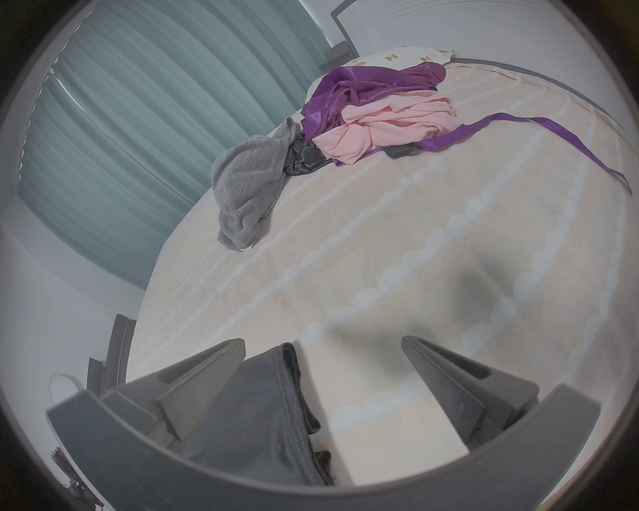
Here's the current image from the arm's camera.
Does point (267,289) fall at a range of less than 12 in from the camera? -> Yep
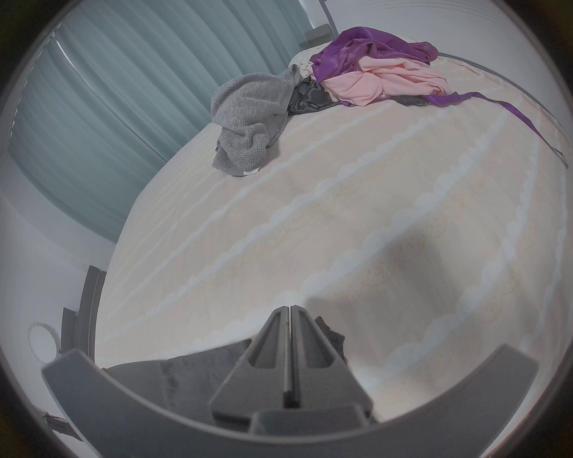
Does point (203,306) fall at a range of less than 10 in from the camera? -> Yep
